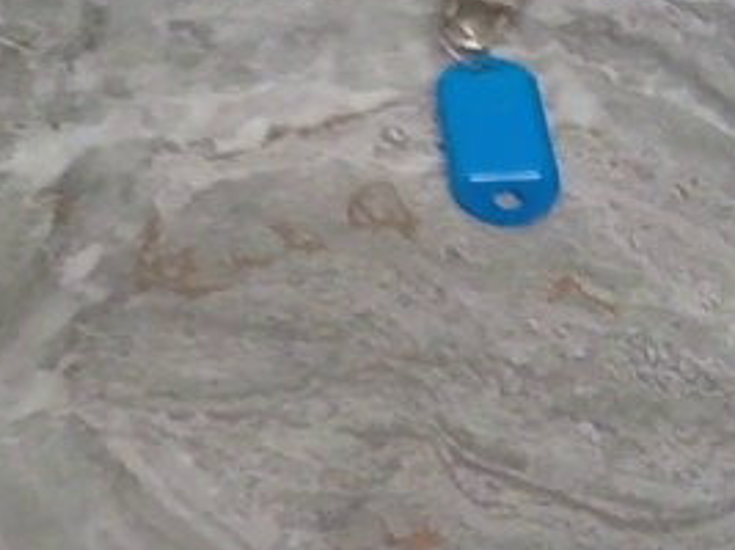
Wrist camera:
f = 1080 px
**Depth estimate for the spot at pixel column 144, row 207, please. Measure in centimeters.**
Roughly 22.3cm from the viewpoint.

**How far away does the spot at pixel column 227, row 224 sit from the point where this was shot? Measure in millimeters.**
I'd estimate 221mm.

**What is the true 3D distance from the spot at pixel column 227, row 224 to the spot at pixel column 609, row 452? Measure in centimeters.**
Best guess: 8.7cm.

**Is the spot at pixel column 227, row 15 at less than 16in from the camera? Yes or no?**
yes

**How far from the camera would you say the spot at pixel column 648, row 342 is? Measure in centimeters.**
The camera is 20.5cm from the spot at pixel column 648, row 342.

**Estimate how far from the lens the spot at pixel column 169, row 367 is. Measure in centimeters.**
Maybe 19.6cm.

